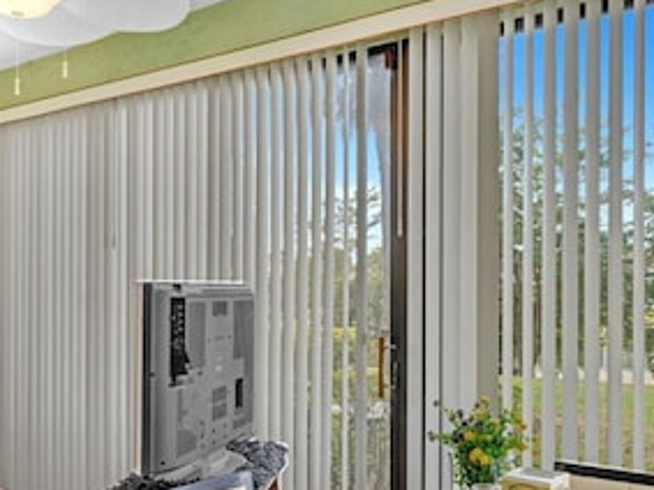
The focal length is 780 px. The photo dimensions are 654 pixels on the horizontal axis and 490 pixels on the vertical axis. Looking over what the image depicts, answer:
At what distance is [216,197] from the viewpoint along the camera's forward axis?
3.78 meters

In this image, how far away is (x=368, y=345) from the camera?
3.22 meters

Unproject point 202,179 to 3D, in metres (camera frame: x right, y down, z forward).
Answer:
(-0.61, -0.31, 3.85)

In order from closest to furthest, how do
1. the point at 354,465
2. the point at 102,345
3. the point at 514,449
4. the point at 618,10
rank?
the point at 514,449, the point at 618,10, the point at 354,465, the point at 102,345

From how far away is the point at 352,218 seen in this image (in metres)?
3.30

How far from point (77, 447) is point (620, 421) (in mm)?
3036

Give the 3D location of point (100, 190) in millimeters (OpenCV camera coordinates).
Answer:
(-1242, -291, 4349)

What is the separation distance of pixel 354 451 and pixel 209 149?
1.62 meters

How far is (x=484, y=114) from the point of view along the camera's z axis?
2.91 metres

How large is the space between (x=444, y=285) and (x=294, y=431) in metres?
1.00

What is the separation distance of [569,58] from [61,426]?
11.0 ft

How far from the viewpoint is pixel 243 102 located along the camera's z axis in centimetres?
371

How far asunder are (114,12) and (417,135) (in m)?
1.20

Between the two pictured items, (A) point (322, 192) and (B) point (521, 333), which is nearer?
(B) point (521, 333)

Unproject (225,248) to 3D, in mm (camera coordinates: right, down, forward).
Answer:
(-480, 22, 3719)

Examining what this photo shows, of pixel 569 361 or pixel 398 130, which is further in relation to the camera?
pixel 398 130

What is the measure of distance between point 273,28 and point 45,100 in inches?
68.2

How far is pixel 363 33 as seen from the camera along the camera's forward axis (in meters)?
3.23

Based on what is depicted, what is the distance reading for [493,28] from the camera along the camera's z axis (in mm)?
2916

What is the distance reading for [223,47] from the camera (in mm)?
3789

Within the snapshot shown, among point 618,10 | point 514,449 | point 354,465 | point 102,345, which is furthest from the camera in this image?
point 102,345

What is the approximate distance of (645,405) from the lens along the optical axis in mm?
2461
